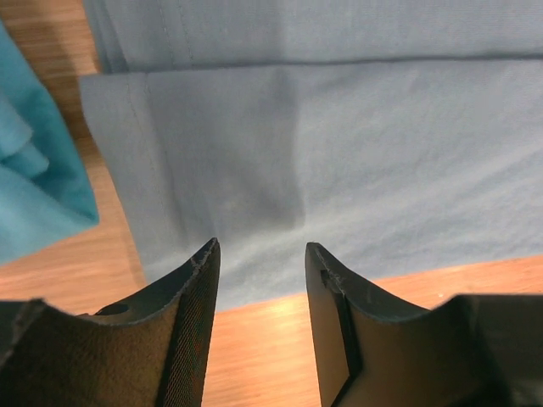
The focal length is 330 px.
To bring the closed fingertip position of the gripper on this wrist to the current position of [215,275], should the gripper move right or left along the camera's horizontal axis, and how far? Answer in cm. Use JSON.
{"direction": "left", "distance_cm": 1.9}

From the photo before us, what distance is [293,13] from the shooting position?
11.8 cm

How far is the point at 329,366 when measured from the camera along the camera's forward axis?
3.60 inches

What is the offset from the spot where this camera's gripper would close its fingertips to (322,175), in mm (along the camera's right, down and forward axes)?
(28, -32, 13)

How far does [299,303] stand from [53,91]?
0.173 metres

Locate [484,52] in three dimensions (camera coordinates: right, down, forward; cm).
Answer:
(9.1, -6.6, 14.1)

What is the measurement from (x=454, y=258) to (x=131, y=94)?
0.212m

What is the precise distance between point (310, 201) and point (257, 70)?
0.070 metres

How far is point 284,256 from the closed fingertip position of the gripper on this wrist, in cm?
4.2

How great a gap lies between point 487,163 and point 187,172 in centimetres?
15.6

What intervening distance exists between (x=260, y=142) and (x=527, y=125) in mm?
137

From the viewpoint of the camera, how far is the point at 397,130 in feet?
0.507

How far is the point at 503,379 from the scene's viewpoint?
31mm

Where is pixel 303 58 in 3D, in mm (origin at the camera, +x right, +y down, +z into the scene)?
(12, -57, 129)

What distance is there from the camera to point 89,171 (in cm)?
13.9

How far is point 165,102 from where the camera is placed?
0.125 meters

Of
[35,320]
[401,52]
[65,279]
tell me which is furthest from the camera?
[65,279]

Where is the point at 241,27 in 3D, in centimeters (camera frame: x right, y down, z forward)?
(-1.1, -6.3, 11.8)

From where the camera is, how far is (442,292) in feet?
0.791

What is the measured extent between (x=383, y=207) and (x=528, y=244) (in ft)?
0.419

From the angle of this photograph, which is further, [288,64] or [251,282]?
[251,282]

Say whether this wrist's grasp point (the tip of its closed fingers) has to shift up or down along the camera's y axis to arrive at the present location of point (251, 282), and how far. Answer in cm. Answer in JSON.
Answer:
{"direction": "down", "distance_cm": 2.7}

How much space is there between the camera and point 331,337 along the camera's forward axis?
0.289 feet

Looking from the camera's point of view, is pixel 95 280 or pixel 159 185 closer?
pixel 159 185

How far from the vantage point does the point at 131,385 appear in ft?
0.185

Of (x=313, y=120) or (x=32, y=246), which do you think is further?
(x=313, y=120)

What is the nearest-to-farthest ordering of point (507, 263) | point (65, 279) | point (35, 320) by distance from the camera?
1. point (35, 320)
2. point (65, 279)
3. point (507, 263)
